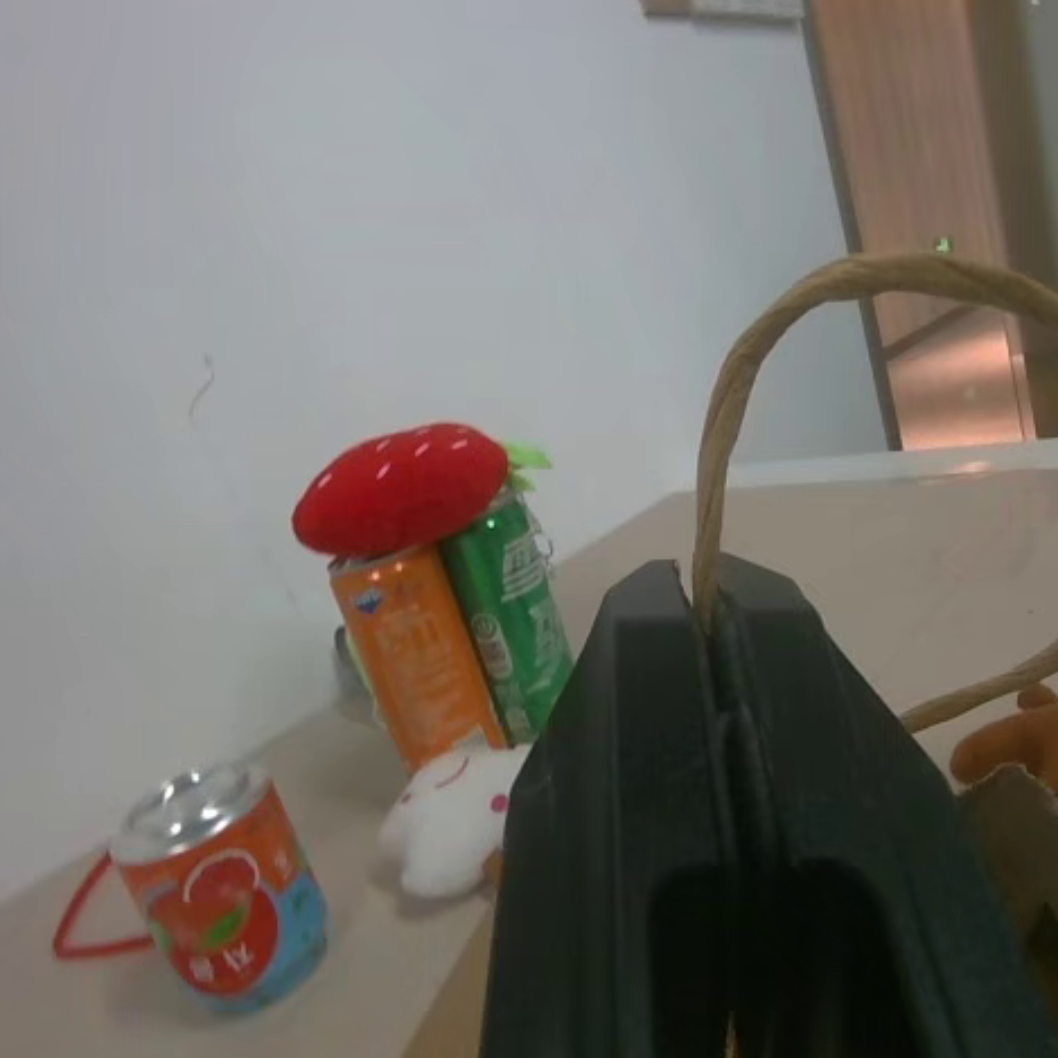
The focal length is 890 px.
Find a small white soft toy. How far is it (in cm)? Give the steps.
Position in the image: (443, 824)
Endpoints: (423, 895), (466, 750)
Apparent span = sqrt((466 - 423)^2 + (895 - 750)^2) = 151 px
True span ≈ 6.8 cm
Depth = focal length * true span / apparent span = 890 * 6.8 / 151 = 40.1 cm
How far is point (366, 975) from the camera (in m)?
0.35
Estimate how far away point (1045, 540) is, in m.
0.57
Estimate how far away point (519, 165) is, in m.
0.81
